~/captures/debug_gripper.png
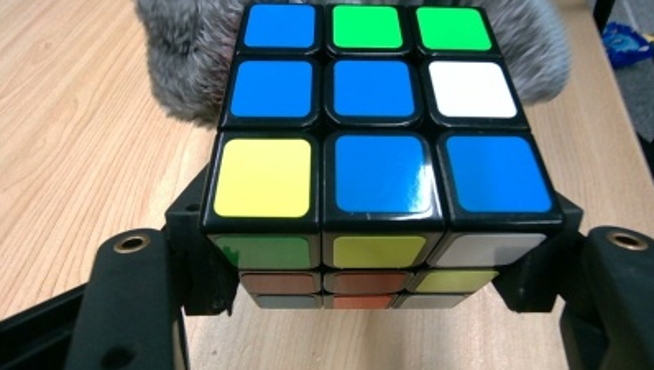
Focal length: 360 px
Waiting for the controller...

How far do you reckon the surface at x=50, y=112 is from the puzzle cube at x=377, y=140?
27.2 centimetres
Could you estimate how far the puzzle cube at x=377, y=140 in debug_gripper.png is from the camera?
7.1 centimetres
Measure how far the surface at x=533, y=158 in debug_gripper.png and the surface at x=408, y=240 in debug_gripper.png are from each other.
3.0 centimetres
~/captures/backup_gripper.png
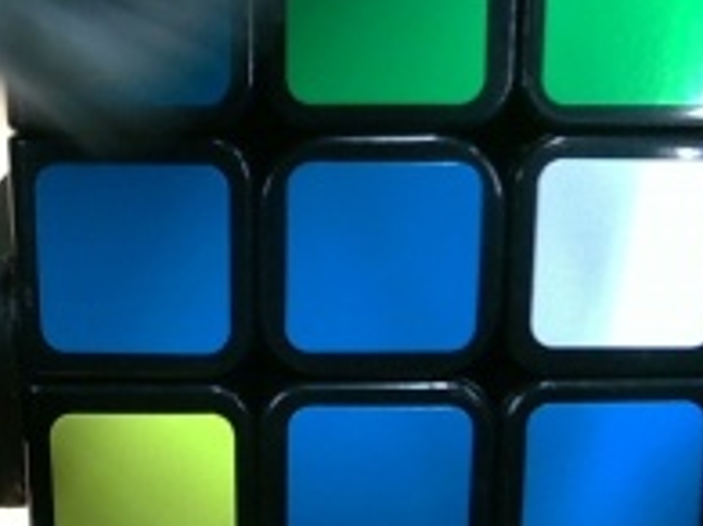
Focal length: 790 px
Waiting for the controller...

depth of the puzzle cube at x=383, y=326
7.3 centimetres
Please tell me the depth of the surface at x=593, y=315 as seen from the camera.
7.4 centimetres
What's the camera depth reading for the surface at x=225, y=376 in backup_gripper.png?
7.3 centimetres
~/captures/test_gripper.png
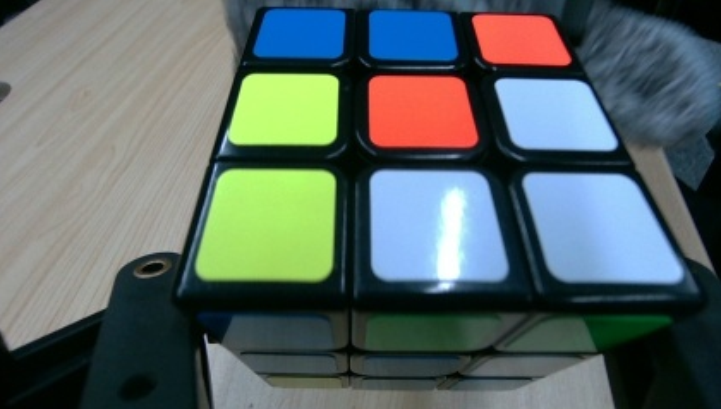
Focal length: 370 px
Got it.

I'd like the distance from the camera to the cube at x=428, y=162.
6.4 centimetres
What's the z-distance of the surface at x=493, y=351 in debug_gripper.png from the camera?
14.2 centimetres
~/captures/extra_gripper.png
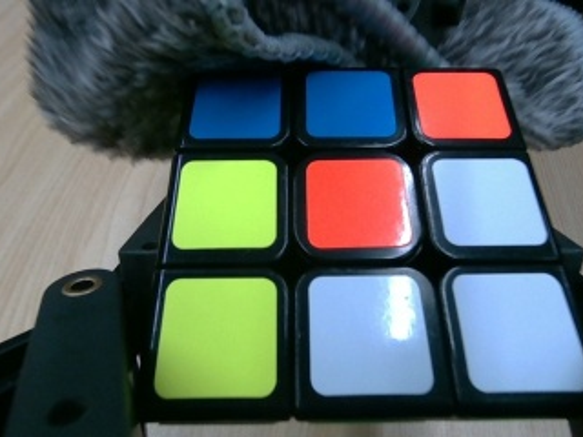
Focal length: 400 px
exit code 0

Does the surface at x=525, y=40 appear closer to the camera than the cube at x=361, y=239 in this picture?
no
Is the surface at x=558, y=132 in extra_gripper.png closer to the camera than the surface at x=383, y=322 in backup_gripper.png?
no
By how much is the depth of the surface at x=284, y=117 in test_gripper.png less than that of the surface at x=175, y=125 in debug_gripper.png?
15.9 centimetres
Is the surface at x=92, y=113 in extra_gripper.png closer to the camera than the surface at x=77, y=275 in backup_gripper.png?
no
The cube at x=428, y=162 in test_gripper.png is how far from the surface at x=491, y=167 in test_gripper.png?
1.2 centimetres
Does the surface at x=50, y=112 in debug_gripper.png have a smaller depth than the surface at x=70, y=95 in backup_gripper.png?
no
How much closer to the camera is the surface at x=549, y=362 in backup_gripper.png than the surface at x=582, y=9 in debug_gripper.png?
18.2 centimetres
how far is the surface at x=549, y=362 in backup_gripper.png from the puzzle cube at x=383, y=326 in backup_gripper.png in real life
1.6 centimetres
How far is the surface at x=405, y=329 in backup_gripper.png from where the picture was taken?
7.3 centimetres
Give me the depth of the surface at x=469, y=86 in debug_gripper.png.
7.7 centimetres
